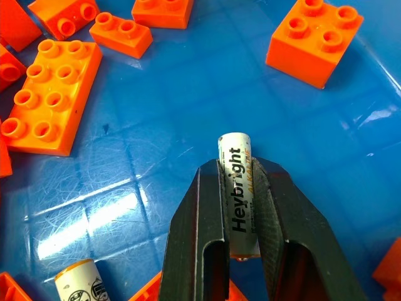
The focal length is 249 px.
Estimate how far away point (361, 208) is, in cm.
10.1
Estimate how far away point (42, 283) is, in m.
0.100
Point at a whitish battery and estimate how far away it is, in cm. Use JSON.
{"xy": [232, 145], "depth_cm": 10.0}
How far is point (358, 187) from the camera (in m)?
0.104
